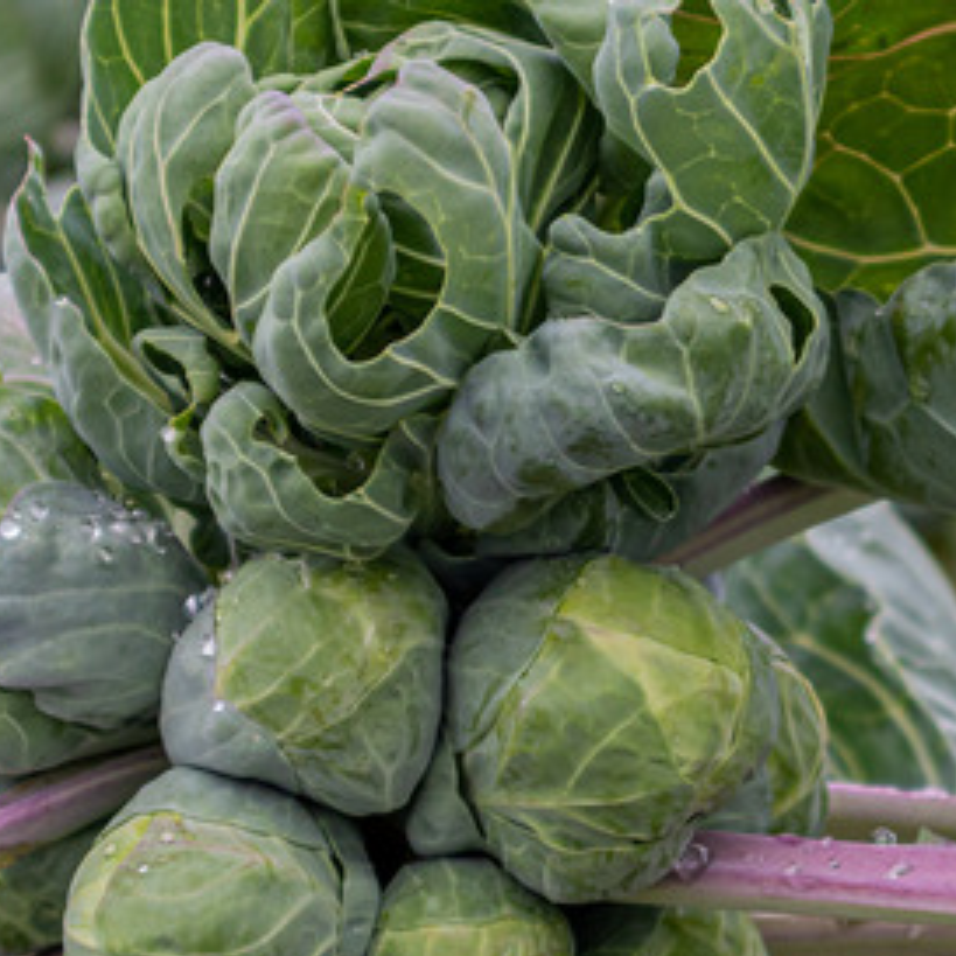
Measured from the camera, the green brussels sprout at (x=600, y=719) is 486 mm away.
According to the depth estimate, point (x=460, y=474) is 482 mm from the camera.
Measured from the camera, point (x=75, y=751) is 516 mm away.
